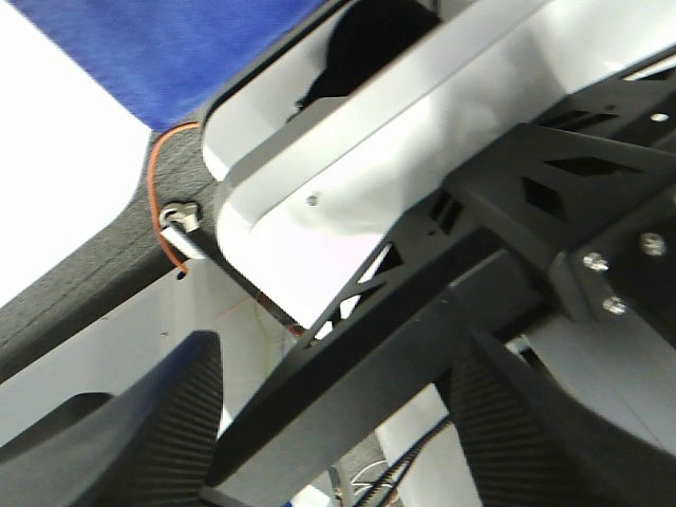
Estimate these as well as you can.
Q1. Tell me if pixel <186, 174> is nearer to the camera than 70 cm. Reply YES or NO.
A1. NO

Q2. Estimate how far from the lens pixel <515, 419> is. Report lengths in cm. Round it. Tell me briefly.
A2. Estimated at 9 cm.

Q3. How far is pixel <258, 196> from where the picture was taken (cm)? Round it. Tell me briefly.
A3. Approximately 44 cm.

Q4. Pixel <614, 462> is how far from the camera (cm)? Round it. Answer in a sentence.
A4. It's roughly 7 cm from the lens.

Q5. How far back from the lens is pixel <398, 111> (cm)? Round it. Answer in a sentence.
A5. The depth is 43 cm.

Q6. How much distance separates the camera from pixel <290, 136> (cm)? Round it. Tell me briefly.
A6. Depth: 44 cm.

Q7. how far between pixel <186, 174> and pixel <258, 196>
Report lengths in cm. Round it. Answer in a sentence.
A7. They're about 68 cm apart.

Q8. How far away from the viewer does pixel <89, 324> sit (cm)? Round it. Tell me briefly.
A8. Depth: 122 cm.

